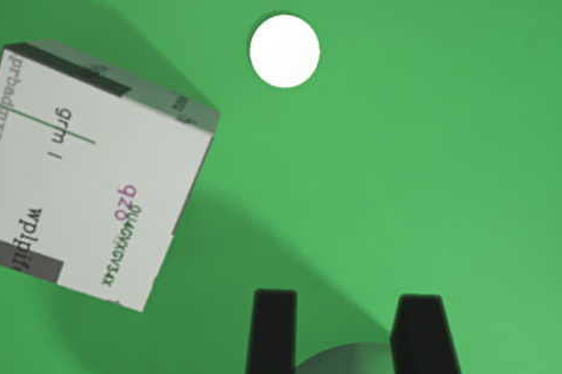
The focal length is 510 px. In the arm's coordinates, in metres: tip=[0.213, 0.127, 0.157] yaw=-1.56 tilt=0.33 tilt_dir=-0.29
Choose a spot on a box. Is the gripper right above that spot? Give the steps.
Box: pixel (81, 172)
Where the gripper would land: (295, 162)
Error right in the picture ~ -0.068 m
Error up in the picture ~ 0.008 m
Picture right, in the arm's axes = (cos(yaw), sin(yaw)) = (cos(-1.56), sin(-1.56)) = (0.011, -1.000)
Picture up, in the arm's axes = (-sin(yaw), cos(yaw)) = (1.000, 0.011)
Move = error right * picture right + error up * picture up = -0.068 * (0.011, -1.000) + 0.008 * (1.000, 0.011) = (0.007, 0.068) m
New position = tip + move = (0.213, 0.127) + (0.007, 0.068) = (0.220, 0.195) m
Distance to move = sqrt(0.007**2 + 0.068**2) = 0.068 m
Lined up (within 0.02 m)? 0.068 >= 0.02, so no
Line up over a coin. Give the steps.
Coin: pixel (284, 51)
Where the gripper would land: (295, 162)
Error right in the picture ~ -0.006 m
Error up in the picture ~ 0.041 m
Picture right, in the arm's axes = (cos(yaw), sin(yaw)) = (cos(-1.56), sin(-1.56)) = (0.011, -1.000)
Picture up, in the arm's axes = (-sin(yaw), cos(yaw)) = (1.000, 0.011)
Move = error right * picture right + error up * picture up = -0.006 * (0.011, -1.000) + 0.041 * (1.000, 0.011) = (0.041, 0.006) m
New position = tip + move = (0.213, 0.127) + (0.041, 0.006) = (0.254, 0.133) m
Distance to move = sqrt(0.041**2 + 0.006**2) = 0.041 m
Lined up before moving (within 0.02 m)? 0.041 >= 0.02, so no
